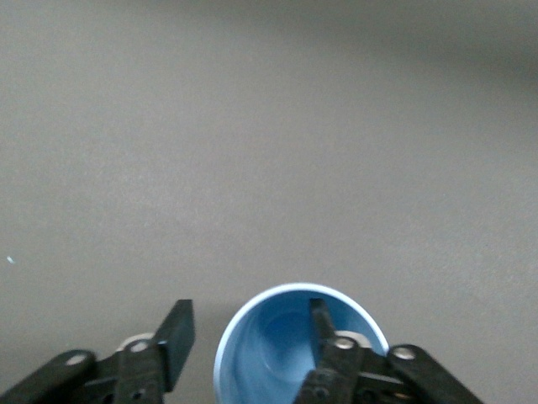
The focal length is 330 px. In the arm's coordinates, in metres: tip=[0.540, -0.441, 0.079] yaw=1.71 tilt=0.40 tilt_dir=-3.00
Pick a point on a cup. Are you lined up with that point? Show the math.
Cup: pixel (264, 359)
Going straight down, the gripper lands at: (256, 324)
Error right in the image ≈ 0.004 m
Error up in the image ≈ -0.024 m
Image right, in the arm's axes = (cos(yaw), sin(yaw)) = (cos(1.71), sin(1.71)) = (-0.139, 0.990)
Image up, in the arm's axes = (-sin(yaw), cos(yaw)) = (-0.990, -0.139)
Move = error right × image right + error up × image up = 0.004 × (-0.139, 0.990) + (-0.024) × (-0.990, -0.139) = (0.023, 0.007) m
Target = tip + move = (0.540, -0.441) + (0.023, 0.007) = (0.563, -0.434) m
Distance to move = √(0.023² + 0.007²) = 0.024 m
Lined up (within 0.02 m)? 0.024 ≥ 0.02, so no
